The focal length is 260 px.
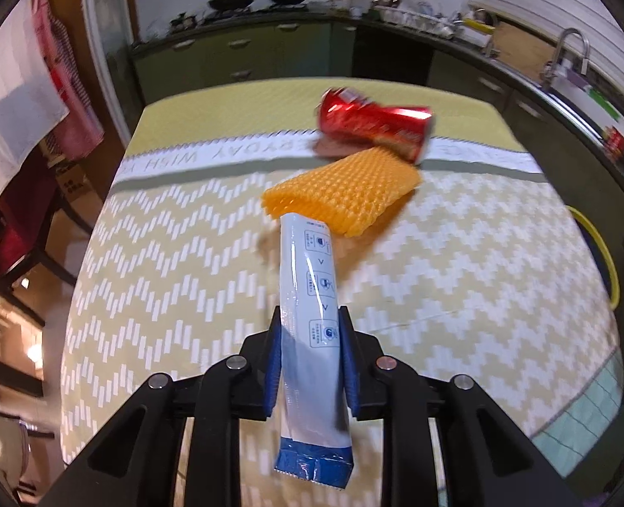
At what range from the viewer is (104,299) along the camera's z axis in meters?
0.156

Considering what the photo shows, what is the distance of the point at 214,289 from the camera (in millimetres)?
167

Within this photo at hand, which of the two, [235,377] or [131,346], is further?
[131,346]

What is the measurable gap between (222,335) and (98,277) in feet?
0.441

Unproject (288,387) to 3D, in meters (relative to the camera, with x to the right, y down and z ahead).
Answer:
(-0.009, 0.054, 0.093)

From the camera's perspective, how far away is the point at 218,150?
0.259m

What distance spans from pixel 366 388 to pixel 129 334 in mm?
166

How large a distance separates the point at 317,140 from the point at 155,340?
25.1 centimetres

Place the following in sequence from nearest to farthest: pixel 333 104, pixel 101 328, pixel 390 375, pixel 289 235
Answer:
1. pixel 390 375
2. pixel 289 235
3. pixel 101 328
4. pixel 333 104

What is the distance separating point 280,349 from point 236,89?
0.381 m

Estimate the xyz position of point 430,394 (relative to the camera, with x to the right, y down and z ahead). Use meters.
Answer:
(0.037, 0.044, 0.065)

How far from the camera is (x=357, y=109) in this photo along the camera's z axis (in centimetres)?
21.4

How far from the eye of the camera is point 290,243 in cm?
11.7

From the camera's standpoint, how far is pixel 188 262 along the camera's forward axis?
179 millimetres

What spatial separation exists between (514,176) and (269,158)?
328 mm

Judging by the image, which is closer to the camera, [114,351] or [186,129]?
[114,351]

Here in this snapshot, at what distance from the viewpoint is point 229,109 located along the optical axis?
11.89 inches

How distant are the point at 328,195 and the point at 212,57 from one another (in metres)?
1.595

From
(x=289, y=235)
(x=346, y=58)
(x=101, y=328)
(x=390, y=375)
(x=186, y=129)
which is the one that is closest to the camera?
(x=390, y=375)

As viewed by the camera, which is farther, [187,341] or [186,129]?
[186,129]

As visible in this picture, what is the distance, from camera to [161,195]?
0.219m

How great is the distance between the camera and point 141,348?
0.457 feet

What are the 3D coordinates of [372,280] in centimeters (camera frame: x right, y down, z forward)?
(4.2, 1.9, 17.5)
